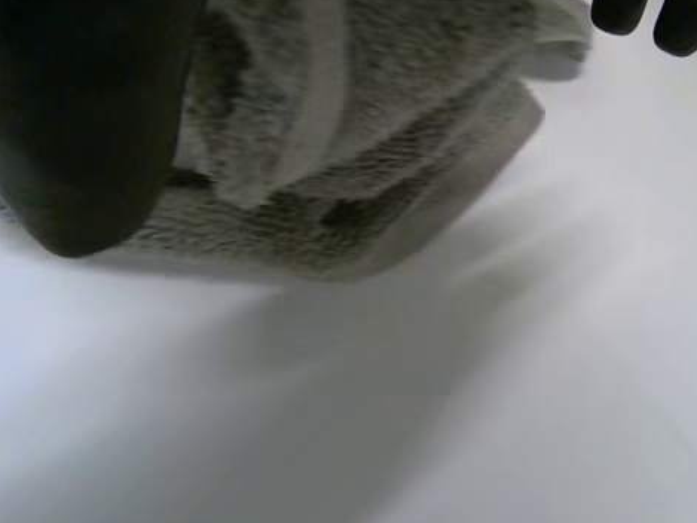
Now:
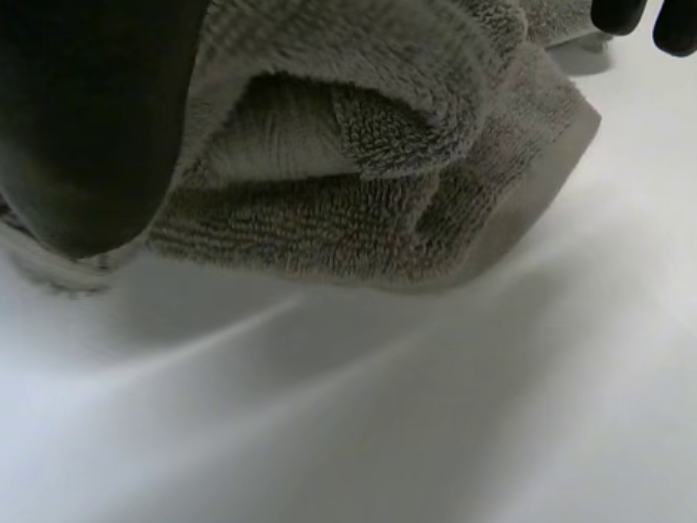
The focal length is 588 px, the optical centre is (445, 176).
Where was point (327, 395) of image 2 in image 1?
[231, 378]
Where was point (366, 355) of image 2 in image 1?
[275, 339]
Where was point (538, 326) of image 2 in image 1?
[453, 318]
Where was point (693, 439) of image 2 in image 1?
[587, 434]
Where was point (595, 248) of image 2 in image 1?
[521, 243]
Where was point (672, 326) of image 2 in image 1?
[585, 324]
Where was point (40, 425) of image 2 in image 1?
out of view
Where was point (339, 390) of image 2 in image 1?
[244, 372]
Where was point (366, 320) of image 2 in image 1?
[280, 304]
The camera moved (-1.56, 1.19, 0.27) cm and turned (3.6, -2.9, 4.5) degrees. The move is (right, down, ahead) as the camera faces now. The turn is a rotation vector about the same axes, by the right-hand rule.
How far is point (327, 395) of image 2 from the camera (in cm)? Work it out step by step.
Match in image 1: (231, 378)
Lens distortion: small
Corrected for the turn = (231, 378) rotated by (-3.6, 2.9, -4.5) degrees = (277, 432)
Parallax in x = 277 - 327 = -50 px
Pixels from centre = 277 - 445 = -168 px
Depth = (focal length × move right - pixels from centre × move ahead) / parallax = (588 × (-1.56) - (-168) × 0.27) / (-50) = (-917.28 - (-45.36)) / (-50) = -871.92 / (-50) = 17.4 cm
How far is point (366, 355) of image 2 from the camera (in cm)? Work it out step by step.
Match in image 1: (275, 339)
Lens distortion: small
Corrected for the turn = (275, 339) rotated by (-3.6, 2.9, -4.5) degrees = (318, 389)
Parallax in x = 318 - 366 = -48 px
Pixels from centre = 318 - 445 = -127 px
Depth = (focal length × move right - pixels from centre × move ahead) / parallax = (588 × (-1.56) - (-127) × 0.27) / (-48) = (-917.28 - (-34.29)) / (-48) = -882.99 / (-48) = 18.4 cm
